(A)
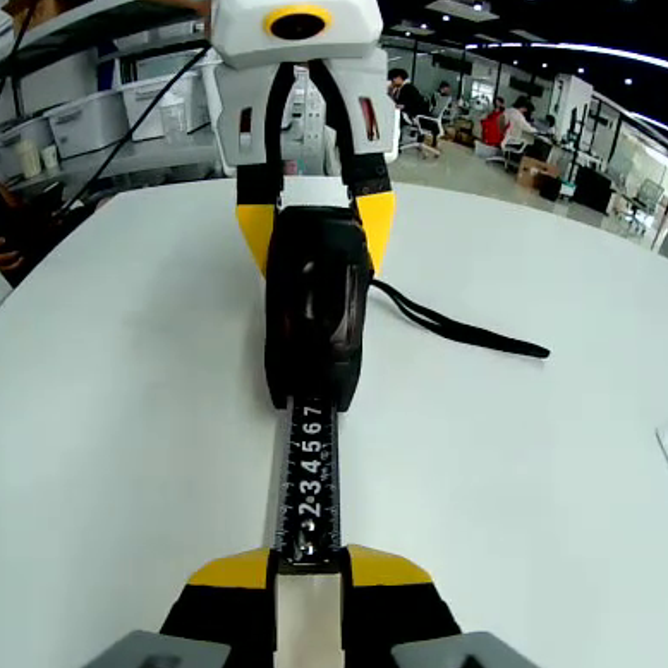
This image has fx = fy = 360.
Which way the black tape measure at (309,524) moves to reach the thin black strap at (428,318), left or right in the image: right.
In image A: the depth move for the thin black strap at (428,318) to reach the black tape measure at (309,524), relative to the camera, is closer
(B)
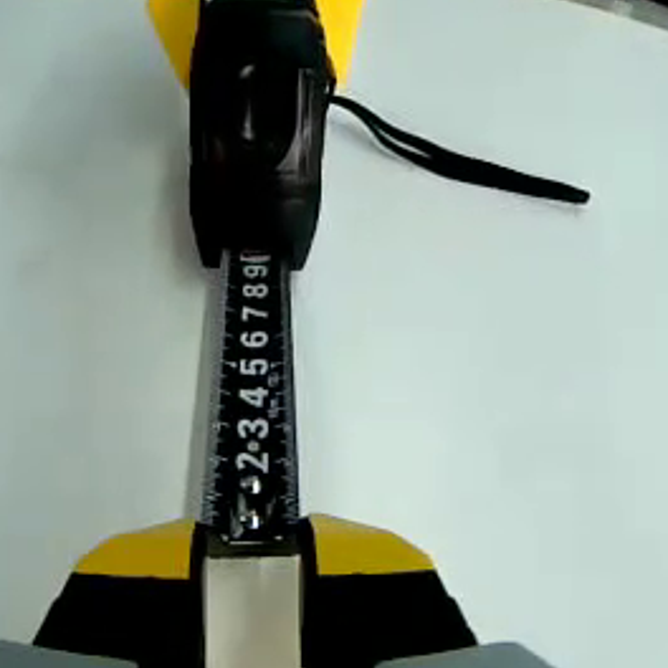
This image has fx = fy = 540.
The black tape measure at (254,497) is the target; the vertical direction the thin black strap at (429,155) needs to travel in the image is down.
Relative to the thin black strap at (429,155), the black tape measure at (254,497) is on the left in the image.
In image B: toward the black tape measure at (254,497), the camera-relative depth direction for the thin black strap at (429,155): closer
